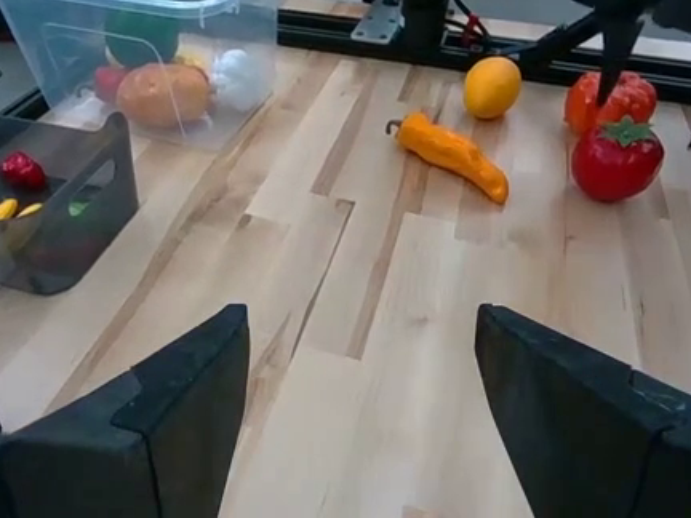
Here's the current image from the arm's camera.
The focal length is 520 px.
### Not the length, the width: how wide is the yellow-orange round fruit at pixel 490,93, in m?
Approximately 0.057 metres.

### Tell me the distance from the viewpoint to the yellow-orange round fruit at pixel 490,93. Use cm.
Depth: 52.7 centimetres.

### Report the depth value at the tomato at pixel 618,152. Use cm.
Somewhere near 42.1 centimetres.

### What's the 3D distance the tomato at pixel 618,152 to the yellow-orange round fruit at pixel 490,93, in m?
Somewhere around 0.148 metres.

